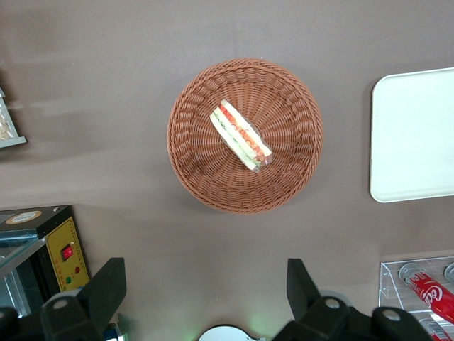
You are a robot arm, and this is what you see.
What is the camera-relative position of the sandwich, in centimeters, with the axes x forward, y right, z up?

(47.6, 2.2, 6.7)

